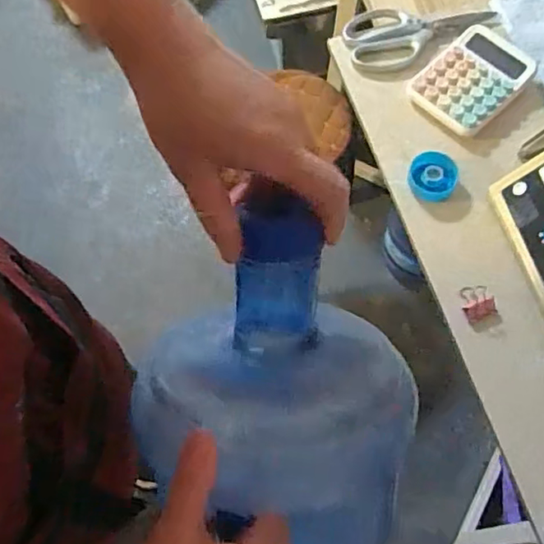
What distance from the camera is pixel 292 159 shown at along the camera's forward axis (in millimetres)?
307

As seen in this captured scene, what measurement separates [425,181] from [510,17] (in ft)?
1.005

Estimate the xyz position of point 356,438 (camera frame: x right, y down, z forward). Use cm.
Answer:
(5.0, 9.8, 32.5)

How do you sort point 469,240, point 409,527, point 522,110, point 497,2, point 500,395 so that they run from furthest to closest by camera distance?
point 409,527, point 497,2, point 522,110, point 469,240, point 500,395

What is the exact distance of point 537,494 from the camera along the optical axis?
0.533 meters

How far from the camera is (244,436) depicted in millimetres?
325

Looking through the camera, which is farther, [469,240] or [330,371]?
[469,240]

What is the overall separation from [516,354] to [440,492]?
789 mm

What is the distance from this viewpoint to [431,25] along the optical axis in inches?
30.61

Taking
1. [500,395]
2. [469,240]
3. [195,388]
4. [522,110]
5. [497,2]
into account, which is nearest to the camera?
[195,388]

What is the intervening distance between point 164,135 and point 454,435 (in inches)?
46.94

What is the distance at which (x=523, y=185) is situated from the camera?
0.622 metres

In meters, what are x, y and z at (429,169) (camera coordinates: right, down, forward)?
(0.188, -0.120, 0.678)

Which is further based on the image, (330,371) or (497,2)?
(497,2)

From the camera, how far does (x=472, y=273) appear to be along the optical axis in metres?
0.627

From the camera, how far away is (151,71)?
1.005 feet

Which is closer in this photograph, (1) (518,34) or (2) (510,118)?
(2) (510,118)

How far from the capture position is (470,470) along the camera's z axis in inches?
48.75

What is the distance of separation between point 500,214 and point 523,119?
0.154 metres

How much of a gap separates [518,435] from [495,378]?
6.1cm

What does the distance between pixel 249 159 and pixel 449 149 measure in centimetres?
45.6

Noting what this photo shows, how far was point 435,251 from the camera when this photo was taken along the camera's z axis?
0.650 metres

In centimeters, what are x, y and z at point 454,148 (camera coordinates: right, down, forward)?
(22.2, -14.9, 69.3)
